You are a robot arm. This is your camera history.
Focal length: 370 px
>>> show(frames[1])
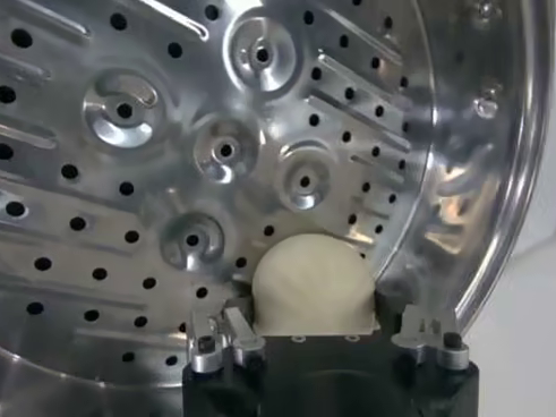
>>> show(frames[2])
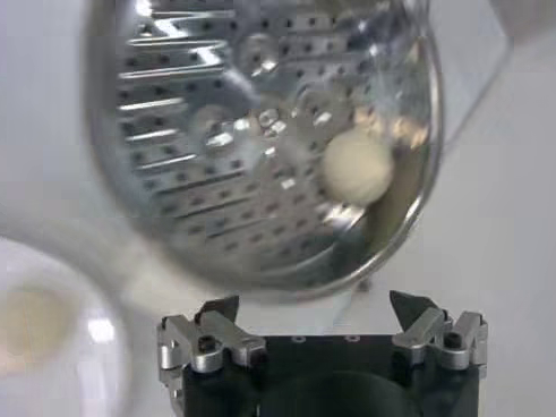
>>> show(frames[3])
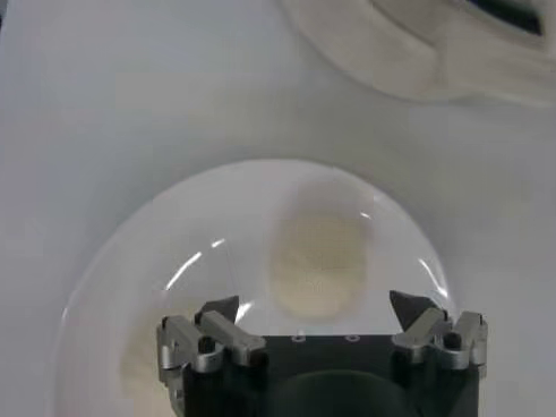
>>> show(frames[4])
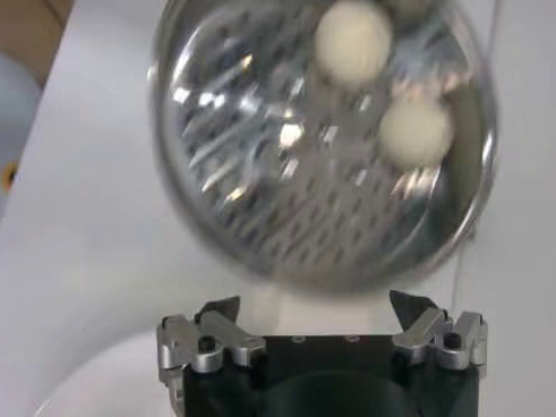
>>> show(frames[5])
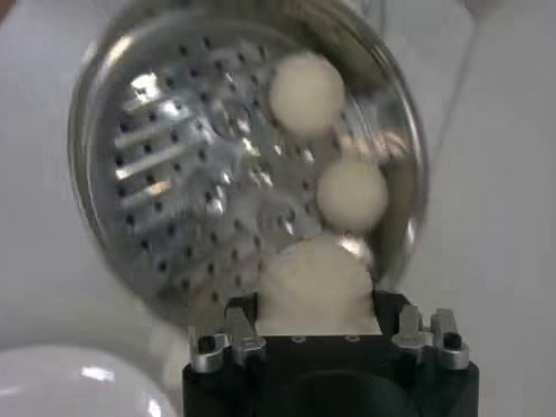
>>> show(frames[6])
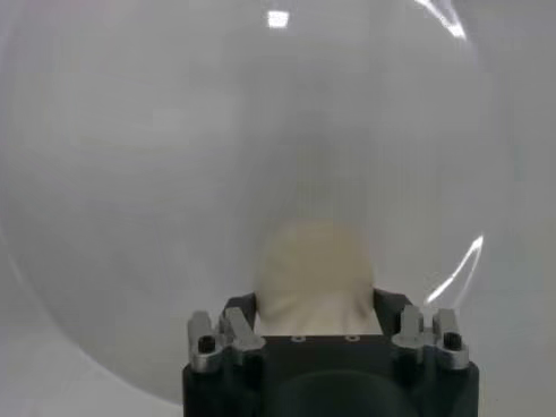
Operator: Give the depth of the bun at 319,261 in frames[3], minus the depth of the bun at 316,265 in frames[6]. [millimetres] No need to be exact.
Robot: 74 mm
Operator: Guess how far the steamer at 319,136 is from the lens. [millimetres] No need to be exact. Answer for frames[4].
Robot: about 358 mm
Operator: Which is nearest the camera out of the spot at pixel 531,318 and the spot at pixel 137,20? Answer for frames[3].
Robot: the spot at pixel 137,20
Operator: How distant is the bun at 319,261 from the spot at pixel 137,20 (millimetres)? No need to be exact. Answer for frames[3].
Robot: about 233 mm
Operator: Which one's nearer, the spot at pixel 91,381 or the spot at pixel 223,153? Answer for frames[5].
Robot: the spot at pixel 223,153
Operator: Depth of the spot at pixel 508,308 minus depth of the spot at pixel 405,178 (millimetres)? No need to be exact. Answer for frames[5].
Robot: about 145 mm
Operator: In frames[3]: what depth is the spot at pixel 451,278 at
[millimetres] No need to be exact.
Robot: about 341 mm
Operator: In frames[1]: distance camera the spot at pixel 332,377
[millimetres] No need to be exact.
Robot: about 137 mm
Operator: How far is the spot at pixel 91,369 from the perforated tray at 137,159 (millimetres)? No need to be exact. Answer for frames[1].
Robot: about 114 mm
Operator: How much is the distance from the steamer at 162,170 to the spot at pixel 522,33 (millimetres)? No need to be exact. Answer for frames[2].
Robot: about 787 mm
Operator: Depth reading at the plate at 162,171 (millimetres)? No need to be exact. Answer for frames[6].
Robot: about 233 mm
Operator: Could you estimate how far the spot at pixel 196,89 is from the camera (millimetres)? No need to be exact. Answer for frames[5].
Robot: about 340 mm
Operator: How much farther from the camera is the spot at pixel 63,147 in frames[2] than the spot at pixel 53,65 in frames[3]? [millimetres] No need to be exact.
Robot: 128 mm
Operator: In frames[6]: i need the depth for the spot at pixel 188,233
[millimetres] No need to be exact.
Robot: about 236 mm
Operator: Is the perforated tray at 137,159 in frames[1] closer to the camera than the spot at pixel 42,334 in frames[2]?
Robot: yep
